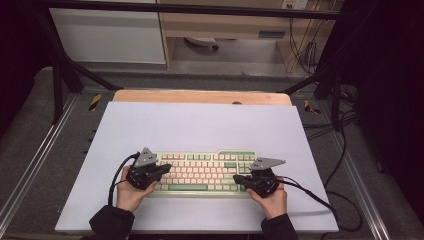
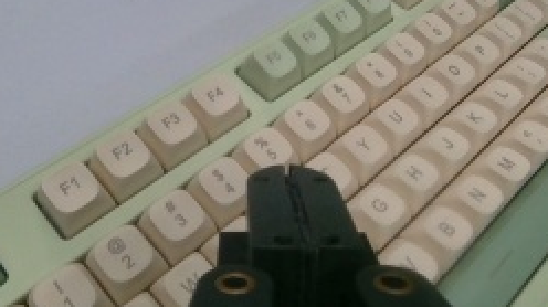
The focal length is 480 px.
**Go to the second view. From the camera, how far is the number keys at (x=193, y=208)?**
~14.5 centimetres.

